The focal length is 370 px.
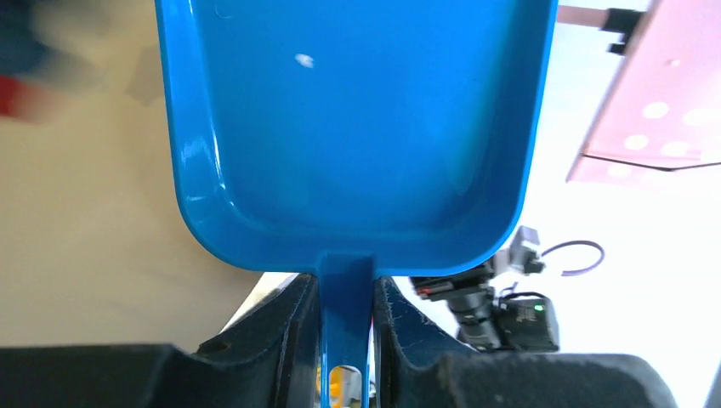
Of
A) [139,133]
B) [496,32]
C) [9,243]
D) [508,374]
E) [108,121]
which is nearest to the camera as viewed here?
[508,374]

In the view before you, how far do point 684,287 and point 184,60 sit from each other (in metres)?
0.988

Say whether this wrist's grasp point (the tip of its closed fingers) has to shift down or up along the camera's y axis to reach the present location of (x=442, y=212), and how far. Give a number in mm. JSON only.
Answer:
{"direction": "up", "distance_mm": 22}

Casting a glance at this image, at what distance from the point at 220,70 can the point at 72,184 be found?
10.43 inches

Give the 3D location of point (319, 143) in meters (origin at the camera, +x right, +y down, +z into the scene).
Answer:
(-0.017, -0.024, 0.135)

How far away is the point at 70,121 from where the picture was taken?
0.288m

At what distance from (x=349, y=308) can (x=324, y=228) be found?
5.5 centimetres

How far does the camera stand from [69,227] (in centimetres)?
31.0

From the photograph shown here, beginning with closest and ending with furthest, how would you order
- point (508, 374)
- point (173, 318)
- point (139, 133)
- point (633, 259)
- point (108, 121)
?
1. point (508, 374)
2. point (108, 121)
3. point (139, 133)
4. point (173, 318)
5. point (633, 259)

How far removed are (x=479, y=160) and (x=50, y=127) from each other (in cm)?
32.0

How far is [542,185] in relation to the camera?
2.550ft

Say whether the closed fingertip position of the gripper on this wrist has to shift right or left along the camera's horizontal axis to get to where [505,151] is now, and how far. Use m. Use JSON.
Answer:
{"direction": "right", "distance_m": 0.057}

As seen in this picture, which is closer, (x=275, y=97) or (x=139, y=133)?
(x=275, y=97)

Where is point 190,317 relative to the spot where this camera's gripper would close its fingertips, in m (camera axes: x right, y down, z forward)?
(-0.235, 0.128, 0.354)

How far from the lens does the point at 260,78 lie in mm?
128

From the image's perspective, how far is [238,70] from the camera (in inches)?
5.00

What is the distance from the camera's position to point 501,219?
4.94 inches

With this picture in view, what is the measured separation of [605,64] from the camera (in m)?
0.696

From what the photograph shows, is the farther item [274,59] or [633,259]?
[633,259]

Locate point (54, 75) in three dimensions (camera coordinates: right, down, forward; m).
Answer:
(-0.233, -0.099, 0.270)

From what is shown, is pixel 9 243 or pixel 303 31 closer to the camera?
pixel 303 31

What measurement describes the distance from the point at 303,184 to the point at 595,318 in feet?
2.939

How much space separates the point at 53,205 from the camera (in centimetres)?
29.3

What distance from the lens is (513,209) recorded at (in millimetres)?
121

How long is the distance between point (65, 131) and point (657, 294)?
1015mm

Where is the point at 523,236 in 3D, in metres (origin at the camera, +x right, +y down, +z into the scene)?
(0.187, 0.035, 0.434)

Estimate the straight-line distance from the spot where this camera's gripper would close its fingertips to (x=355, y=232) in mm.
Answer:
16
